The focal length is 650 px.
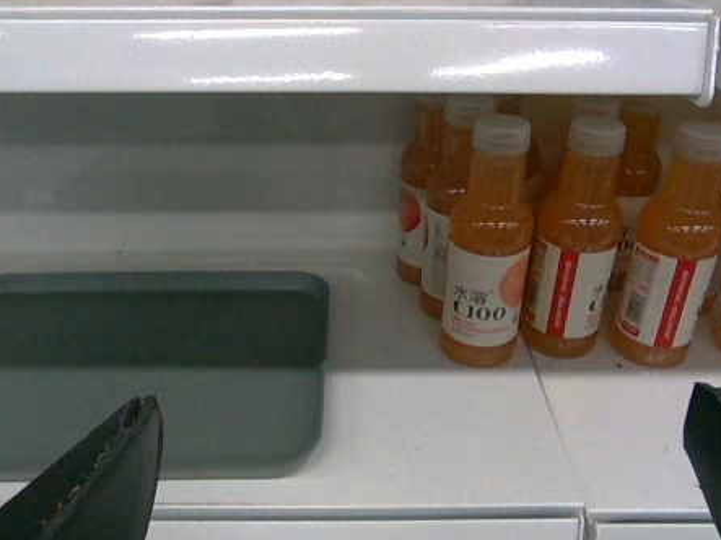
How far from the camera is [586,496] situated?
415mm

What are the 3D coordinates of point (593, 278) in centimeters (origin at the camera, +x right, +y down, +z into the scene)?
(17.9, 0.7, 50.4)

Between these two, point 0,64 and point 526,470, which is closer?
point 0,64

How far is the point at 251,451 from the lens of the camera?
1.424 feet

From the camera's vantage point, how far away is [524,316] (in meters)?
0.542

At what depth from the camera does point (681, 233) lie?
47.7cm

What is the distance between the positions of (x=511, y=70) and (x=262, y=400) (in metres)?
0.310

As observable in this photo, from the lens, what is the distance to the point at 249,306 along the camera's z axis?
58.9 centimetres

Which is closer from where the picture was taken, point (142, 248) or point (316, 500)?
point (316, 500)

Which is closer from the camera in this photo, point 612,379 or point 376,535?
point 376,535

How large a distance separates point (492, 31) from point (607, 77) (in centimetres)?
5.1

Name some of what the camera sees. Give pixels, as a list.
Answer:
- tray (104, 370)

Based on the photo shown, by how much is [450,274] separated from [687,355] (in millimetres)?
218

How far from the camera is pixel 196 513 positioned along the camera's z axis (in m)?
0.398

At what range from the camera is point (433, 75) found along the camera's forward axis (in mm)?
261

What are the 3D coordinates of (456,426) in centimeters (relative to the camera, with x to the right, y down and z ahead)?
(6.8, 11.2, 46.4)

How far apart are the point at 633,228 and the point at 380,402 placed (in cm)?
24.7

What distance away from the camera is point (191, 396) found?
48.3 cm
